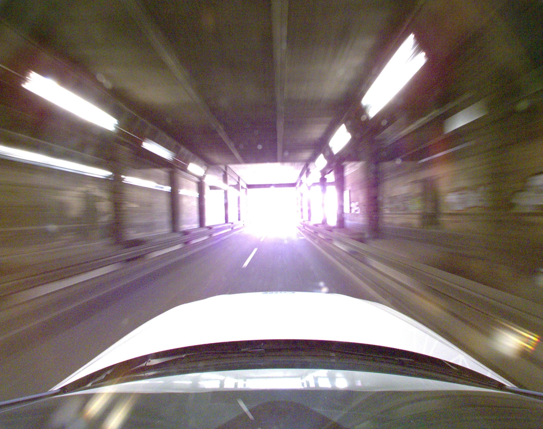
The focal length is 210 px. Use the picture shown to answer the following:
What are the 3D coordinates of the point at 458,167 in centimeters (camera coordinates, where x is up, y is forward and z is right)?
(230, 1008, 927)

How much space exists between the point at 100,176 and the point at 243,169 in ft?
39.3

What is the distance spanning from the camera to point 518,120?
2.50 metres

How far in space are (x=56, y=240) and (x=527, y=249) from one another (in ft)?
60.9

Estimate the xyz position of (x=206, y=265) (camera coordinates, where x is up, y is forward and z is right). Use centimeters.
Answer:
(-158, 663, -205)

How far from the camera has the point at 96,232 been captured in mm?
12592

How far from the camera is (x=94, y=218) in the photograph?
12.6 meters

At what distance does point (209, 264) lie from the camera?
681 cm

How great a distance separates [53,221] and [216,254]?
861cm

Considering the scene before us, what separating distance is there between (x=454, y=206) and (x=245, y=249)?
10729 millimetres

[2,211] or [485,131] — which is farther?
[2,211]

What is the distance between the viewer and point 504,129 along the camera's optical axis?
2.51 meters

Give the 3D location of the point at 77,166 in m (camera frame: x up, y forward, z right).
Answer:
(2.50, 11.07, -10.15)

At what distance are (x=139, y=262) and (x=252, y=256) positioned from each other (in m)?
3.58

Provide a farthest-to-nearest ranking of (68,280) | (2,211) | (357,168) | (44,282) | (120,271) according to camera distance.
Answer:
(357,168) > (2,211) > (120,271) > (68,280) > (44,282)

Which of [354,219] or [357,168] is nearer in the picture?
[357,168]

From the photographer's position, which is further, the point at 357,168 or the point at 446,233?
the point at 357,168

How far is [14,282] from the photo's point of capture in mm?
3527

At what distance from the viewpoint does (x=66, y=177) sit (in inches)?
432

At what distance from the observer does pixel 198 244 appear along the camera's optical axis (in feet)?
34.2

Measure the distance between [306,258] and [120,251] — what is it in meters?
5.55

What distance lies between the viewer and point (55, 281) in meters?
4.14

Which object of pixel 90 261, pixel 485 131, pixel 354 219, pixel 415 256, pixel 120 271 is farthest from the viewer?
pixel 354 219
